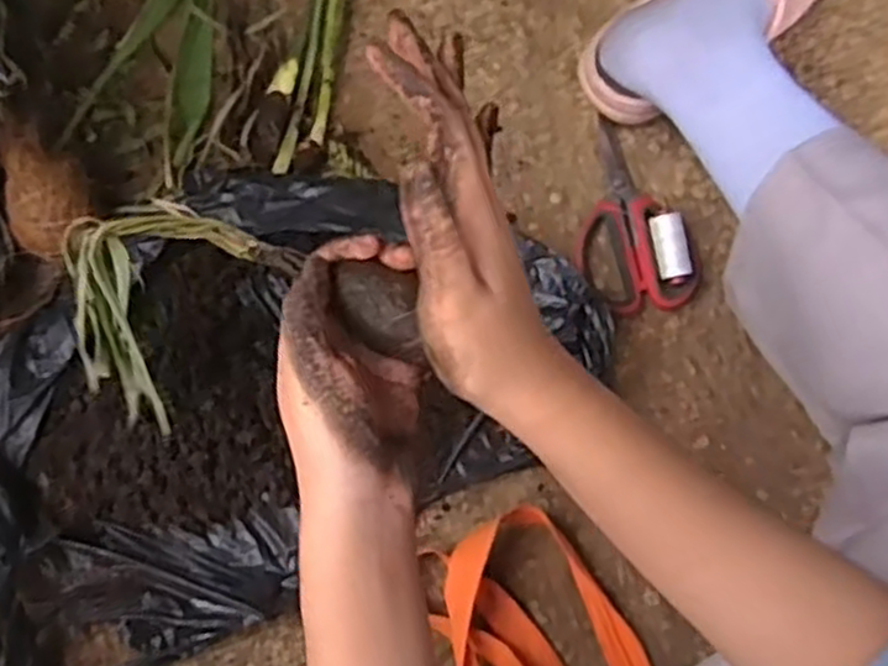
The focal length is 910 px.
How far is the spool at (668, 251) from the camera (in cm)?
72.3
